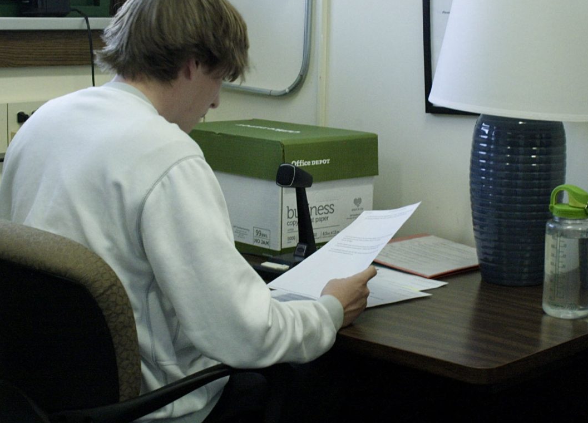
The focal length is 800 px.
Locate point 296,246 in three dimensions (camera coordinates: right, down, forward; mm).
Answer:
(5, 76, 1729)

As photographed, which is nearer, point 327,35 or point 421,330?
point 421,330

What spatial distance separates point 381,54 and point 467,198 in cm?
43

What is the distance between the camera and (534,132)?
150 centimetres

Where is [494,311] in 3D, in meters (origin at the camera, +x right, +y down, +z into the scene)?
(0.36, 0.18, 1.42)

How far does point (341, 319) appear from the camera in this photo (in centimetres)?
129

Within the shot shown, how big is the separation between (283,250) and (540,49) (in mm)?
699

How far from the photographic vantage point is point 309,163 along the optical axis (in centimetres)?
177

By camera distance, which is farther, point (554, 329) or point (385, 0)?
point (385, 0)

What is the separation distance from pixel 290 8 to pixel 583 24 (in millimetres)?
985

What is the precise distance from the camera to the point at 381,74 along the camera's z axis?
6.61 feet

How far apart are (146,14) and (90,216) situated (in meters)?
0.35

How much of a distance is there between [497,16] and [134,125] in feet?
2.24

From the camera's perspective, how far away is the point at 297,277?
150 cm

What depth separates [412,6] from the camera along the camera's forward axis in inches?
75.5

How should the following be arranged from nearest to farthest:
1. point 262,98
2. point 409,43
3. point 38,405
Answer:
point 38,405
point 409,43
point 262,98

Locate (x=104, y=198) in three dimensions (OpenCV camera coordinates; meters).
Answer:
(-0.26, -0.02, 1.10)

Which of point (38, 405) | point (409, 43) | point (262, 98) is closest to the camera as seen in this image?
point (38, 405)

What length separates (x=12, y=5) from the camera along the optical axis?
2116mm

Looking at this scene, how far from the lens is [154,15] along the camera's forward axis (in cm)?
124

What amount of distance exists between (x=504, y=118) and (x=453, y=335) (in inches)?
18.2

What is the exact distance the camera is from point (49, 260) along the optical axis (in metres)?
1.01

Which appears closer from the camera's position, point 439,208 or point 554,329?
point 554,329
